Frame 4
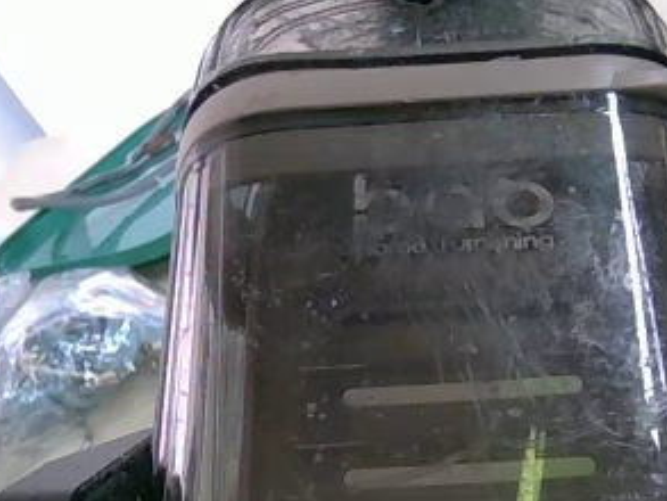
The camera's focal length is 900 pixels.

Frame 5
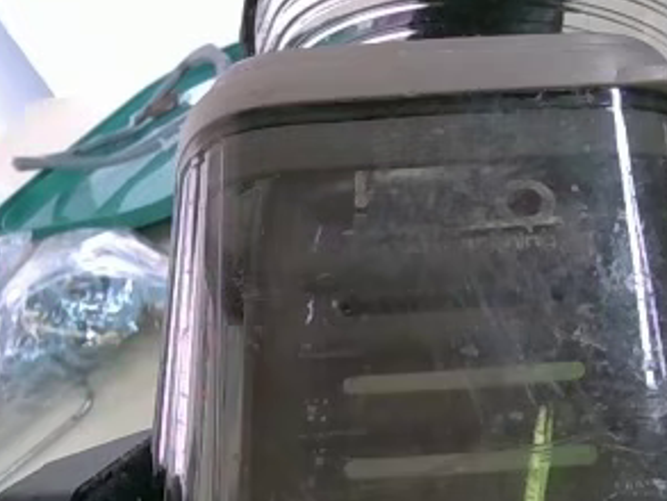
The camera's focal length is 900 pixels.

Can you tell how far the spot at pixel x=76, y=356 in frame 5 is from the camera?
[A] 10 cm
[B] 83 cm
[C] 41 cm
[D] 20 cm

[C] 41 cm

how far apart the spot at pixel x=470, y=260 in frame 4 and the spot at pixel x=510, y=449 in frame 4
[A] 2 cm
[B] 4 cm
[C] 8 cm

[A] 2 cm

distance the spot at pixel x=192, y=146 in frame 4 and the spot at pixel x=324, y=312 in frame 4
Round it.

3 cm

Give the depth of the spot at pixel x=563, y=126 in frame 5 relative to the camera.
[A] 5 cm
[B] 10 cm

[B] 10 cm

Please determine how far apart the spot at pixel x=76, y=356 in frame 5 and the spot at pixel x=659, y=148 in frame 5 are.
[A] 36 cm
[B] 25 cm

[A] 36 cm

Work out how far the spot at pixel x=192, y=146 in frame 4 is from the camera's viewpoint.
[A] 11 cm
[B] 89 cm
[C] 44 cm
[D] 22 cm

[A] 11 cm

